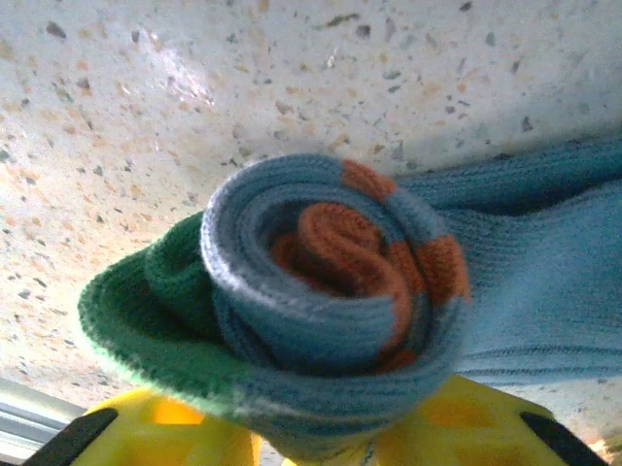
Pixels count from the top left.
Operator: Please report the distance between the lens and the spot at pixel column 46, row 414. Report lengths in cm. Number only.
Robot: 18.3
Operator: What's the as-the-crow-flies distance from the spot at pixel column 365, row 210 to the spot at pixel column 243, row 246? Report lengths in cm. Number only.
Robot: 2.4
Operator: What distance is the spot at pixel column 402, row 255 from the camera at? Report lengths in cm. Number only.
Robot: 7.0
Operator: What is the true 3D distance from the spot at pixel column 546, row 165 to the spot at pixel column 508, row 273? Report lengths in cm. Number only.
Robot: 2.3
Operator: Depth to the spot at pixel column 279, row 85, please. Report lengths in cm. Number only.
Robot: 6.9
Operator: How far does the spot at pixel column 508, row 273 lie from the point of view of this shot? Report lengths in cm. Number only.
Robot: 8.0
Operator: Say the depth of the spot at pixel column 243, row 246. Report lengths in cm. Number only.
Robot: 6.4
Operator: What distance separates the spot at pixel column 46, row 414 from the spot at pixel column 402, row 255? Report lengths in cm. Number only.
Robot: 20.3
